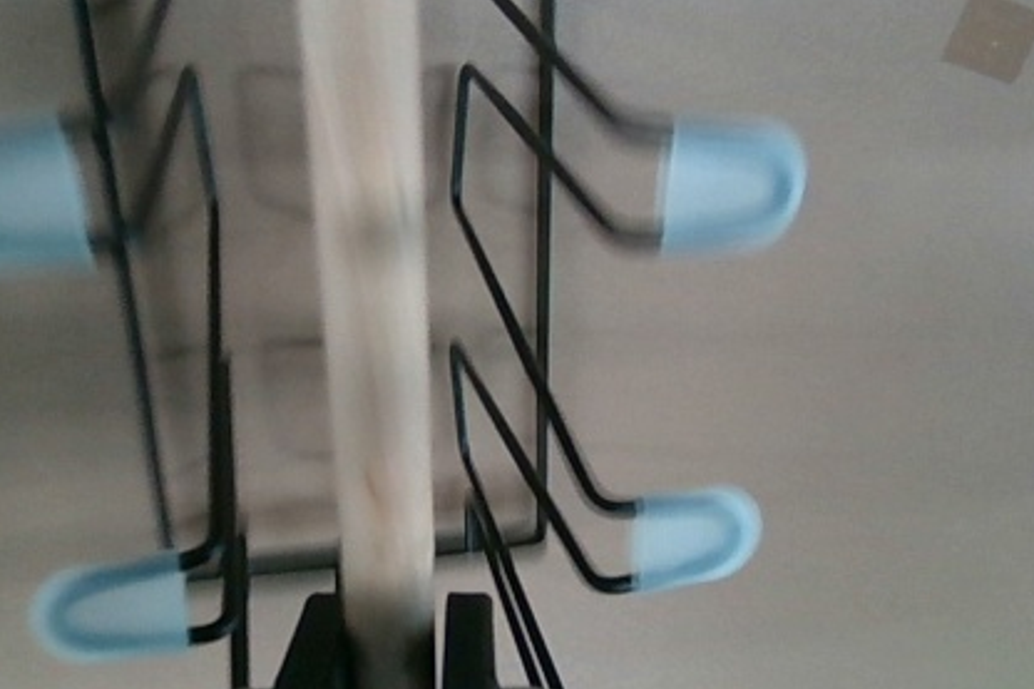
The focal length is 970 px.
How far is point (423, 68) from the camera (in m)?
0.288
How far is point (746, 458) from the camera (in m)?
0.367
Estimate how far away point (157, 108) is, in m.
0.281
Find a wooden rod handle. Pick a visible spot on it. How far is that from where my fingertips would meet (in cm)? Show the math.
Where the fingertips would meet: at (402, 649), depth ~ 16.4 cm
Wooden rod handle: at (361, 302), depth ~ 12.4 cm
Ahead = object depth - fingertip depth = 12.4 - 16.4 = -4.0 cm
Right of the fingertips ~ -0.3 cm
Down from the fingertips ~ -6.0 cm
Straight-line distance = sqrt(ahead**2 + right**2 + down**2) = sqrt((-4.0)**2 + (-0.3)**2 + (-6.0)**2) = 7.2 cm
